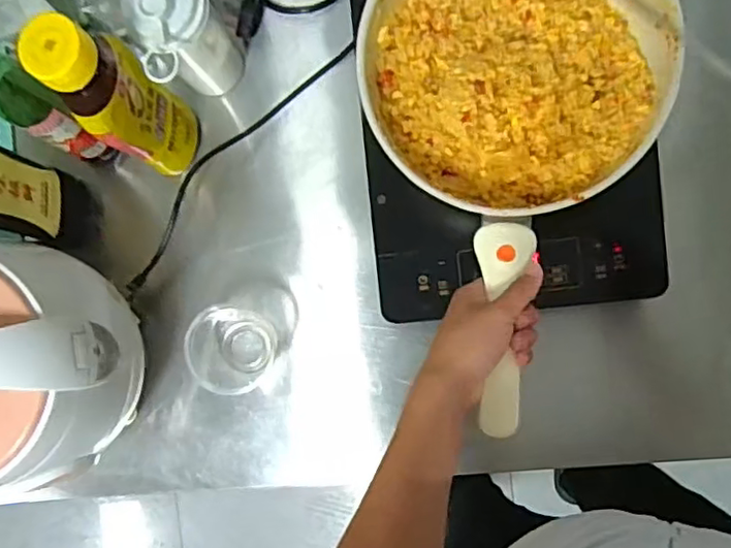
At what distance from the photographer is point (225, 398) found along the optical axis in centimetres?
70.1

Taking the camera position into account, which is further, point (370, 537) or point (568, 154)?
point (568, 154)

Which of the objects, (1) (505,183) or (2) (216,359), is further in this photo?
(2) (216,359)

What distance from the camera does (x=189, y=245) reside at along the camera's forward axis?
801mm

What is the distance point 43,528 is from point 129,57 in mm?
1448

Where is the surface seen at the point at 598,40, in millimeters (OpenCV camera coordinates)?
(215, -209, 610)

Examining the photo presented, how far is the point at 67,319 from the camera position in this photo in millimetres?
542

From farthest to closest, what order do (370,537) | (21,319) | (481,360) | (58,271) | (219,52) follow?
(219,52)
(58,271)
(21,319)
(481,360)
(370,537)

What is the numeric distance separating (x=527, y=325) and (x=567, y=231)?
152mm

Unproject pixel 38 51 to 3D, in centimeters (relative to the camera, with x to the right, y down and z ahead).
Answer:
(-24.8, -16.5, 52.0)

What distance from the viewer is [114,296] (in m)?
0.632

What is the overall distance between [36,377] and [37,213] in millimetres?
195

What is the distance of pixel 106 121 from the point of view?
0.584 m

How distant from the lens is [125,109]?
59.3cm

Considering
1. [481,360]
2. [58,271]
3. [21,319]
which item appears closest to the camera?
[481,360]

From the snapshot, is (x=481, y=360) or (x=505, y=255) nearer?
(x=481, y=360)

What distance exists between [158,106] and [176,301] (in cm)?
23.2

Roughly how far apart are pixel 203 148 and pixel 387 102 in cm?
24.1

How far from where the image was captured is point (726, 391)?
31.21 inches

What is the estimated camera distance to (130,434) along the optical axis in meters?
0.722

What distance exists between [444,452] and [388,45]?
372 millimetres

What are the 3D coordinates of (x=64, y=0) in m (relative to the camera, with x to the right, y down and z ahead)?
(-0.303, -0.270, 0.697)

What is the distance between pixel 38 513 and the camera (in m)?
1.587
